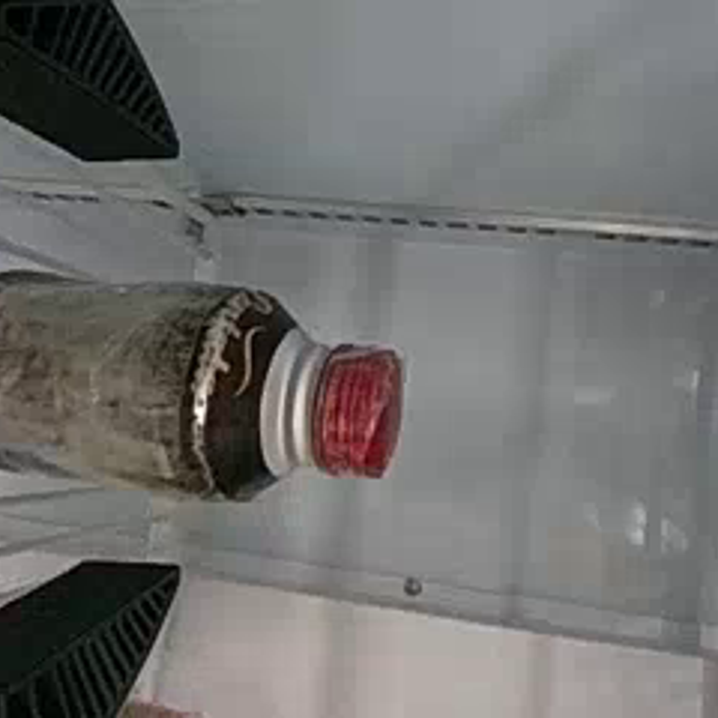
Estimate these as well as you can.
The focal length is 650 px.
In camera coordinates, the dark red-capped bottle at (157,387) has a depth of 0.17 metres.
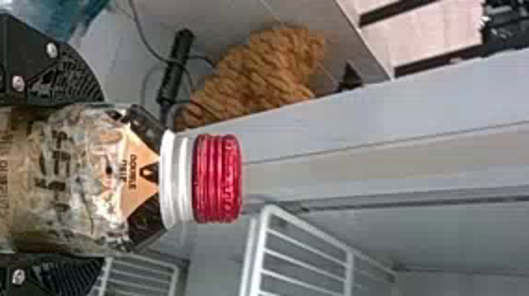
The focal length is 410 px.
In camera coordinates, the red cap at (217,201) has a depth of 0.13 metres.
